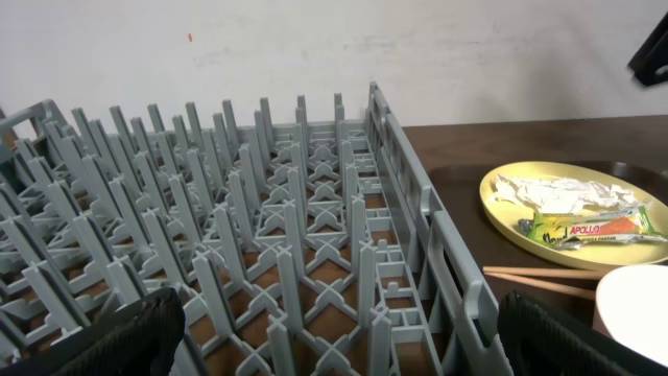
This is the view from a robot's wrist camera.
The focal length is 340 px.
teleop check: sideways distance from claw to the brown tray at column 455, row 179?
15.6 cm right
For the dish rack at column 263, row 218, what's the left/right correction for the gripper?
8.1 cm left
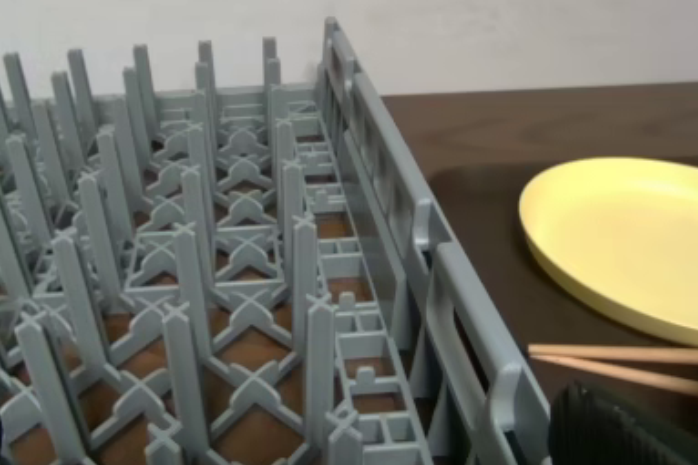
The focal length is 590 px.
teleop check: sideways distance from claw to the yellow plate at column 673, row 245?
26.2 cm right
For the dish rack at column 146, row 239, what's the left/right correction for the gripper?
7.9 cm left
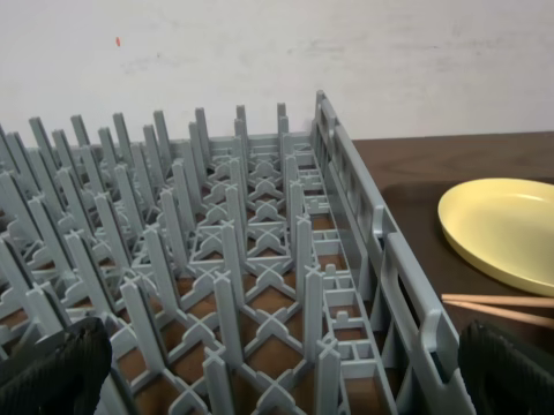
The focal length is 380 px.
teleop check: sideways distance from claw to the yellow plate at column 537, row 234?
26.2 cm right
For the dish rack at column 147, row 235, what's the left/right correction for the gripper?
9.3 cm left
